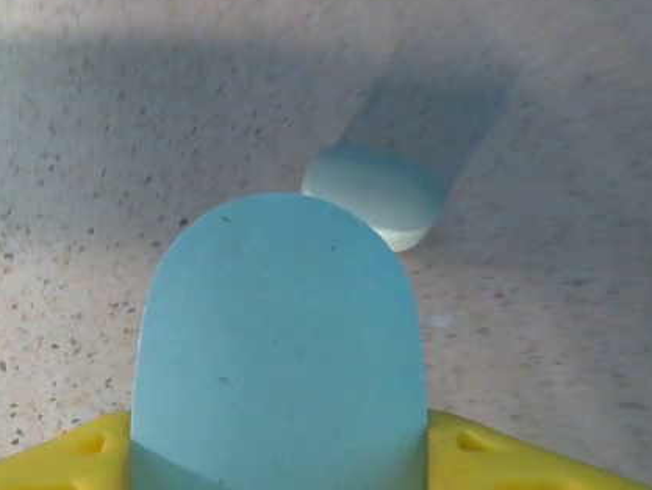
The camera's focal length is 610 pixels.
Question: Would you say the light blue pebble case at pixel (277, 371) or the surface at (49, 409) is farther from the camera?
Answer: surface at (49, 409)

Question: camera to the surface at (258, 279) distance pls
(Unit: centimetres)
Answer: 8.5

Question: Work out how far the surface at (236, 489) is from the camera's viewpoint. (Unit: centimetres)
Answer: 7.6

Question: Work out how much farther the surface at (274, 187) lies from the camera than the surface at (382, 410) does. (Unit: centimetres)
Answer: 20.1

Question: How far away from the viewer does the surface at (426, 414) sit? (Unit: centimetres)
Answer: 8.7

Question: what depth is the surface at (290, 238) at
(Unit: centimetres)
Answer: 8.8

